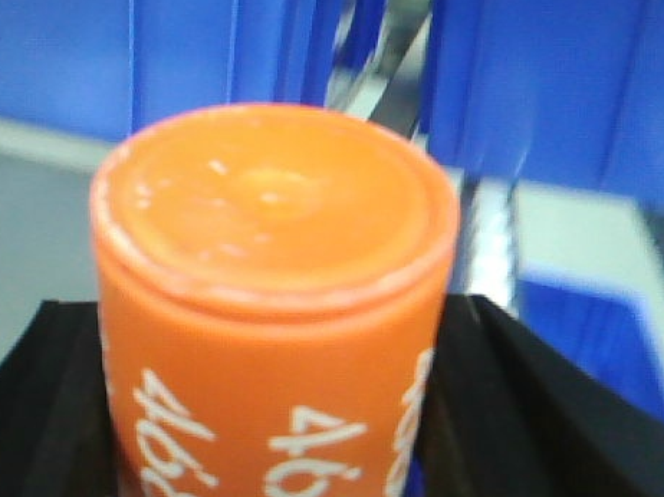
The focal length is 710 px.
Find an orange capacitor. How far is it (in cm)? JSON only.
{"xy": [272, 206], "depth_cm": 8.4}
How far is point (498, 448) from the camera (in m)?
0.078
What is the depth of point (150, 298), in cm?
7.2
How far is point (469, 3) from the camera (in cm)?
51.3
